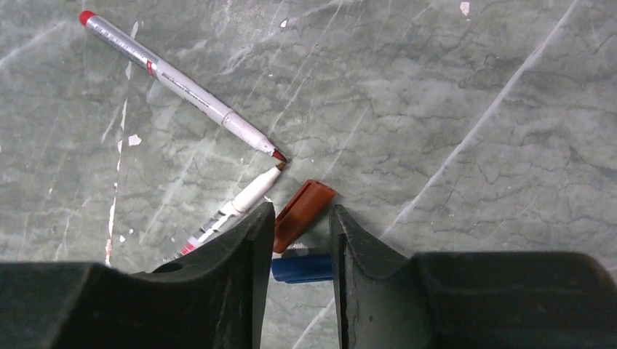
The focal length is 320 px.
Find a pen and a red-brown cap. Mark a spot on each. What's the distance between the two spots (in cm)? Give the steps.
Pen: pixel (103, 29), depth ≈ 16.8 cm
Red-brown cap: pixel (313, 196), depth ≈ 14.7 cm
Difference in the image plane ≈ 14.3 cm
Depth difference = 16.8 - 14.7 = 2.1 cm
Distance = √(difference in the image plane² + depth difference²) = √(14.3² + 2.1²) = 14.5 cm
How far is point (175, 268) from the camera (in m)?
0.077
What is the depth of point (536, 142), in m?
0.129
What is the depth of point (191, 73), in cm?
16.3
